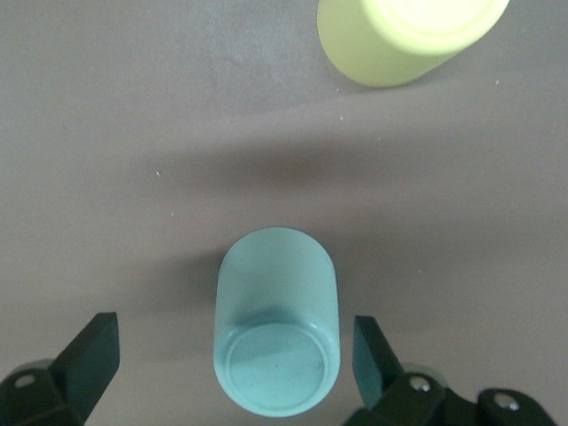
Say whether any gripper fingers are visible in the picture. Yes, they are
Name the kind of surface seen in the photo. A plain, smooth grey surface
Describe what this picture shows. A pale blue cup-like object lies between two black gripper fingers on a grey surface, with a yellow-green one partly visible at the top.
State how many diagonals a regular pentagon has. A regular pentagon has five diagonals.
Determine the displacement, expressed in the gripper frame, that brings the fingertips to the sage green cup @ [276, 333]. 0.6 in to the right, 0.3 in down and 0.2 in forward
